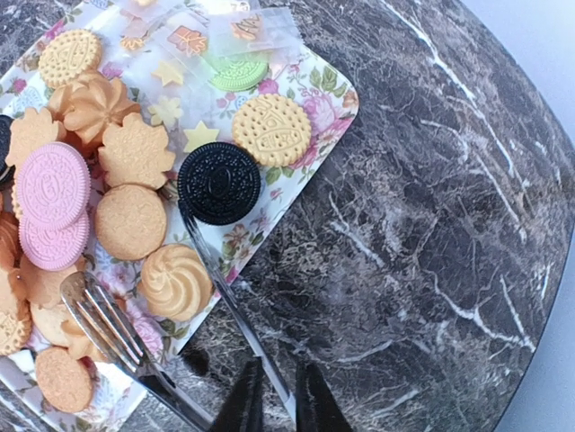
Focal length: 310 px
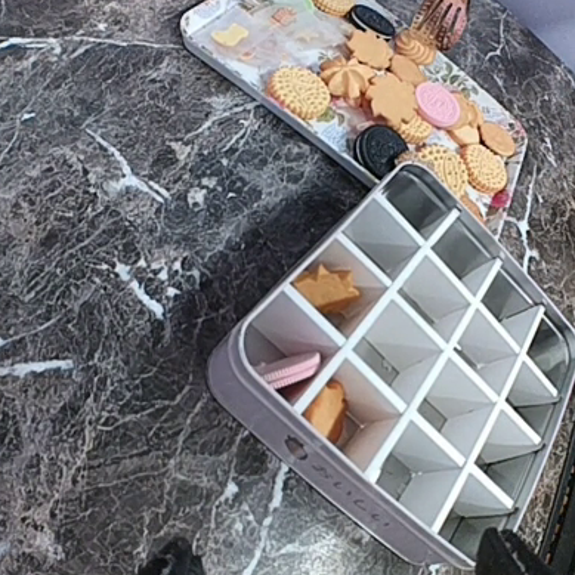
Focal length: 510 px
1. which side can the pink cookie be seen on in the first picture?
Left
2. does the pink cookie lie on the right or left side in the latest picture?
Right
